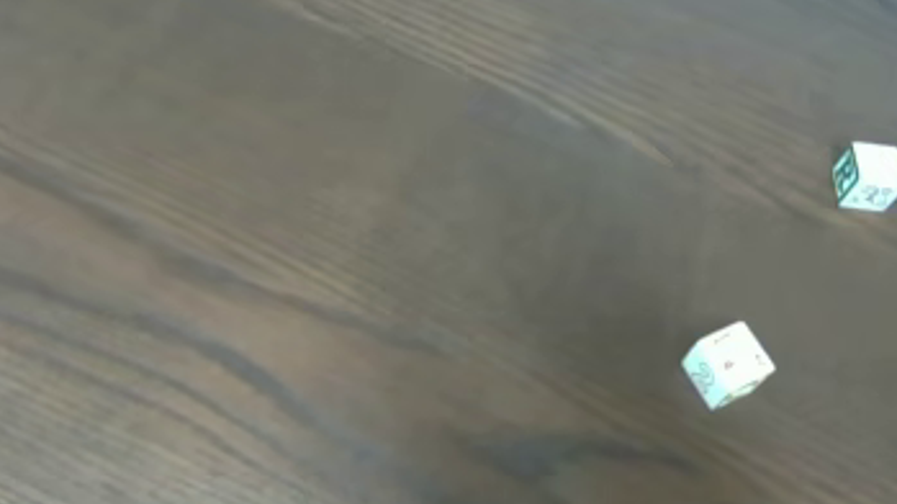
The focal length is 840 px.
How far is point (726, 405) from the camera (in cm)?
44.4
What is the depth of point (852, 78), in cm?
58.1
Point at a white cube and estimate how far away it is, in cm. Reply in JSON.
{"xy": [728, 366], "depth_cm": 42.6}
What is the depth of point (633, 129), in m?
0.53
